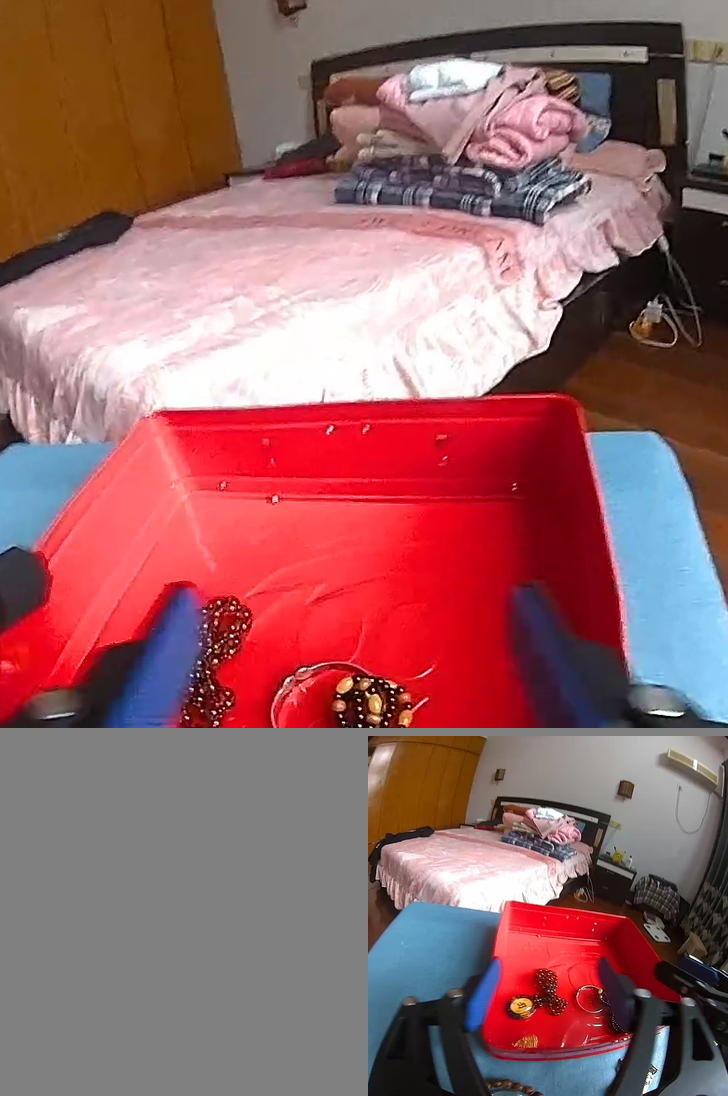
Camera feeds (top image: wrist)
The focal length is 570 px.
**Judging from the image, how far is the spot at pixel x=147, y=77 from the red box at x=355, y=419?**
3.52 m

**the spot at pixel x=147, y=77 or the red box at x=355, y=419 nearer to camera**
the red box at x=355, y=419

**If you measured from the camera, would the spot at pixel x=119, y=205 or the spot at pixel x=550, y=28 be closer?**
the spot at pixel x=550, y=28

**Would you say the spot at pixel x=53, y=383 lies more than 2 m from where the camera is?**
nope

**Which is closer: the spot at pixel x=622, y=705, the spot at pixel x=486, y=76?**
the spot at pixel x=622, y=705

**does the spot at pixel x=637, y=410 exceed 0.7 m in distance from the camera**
yep

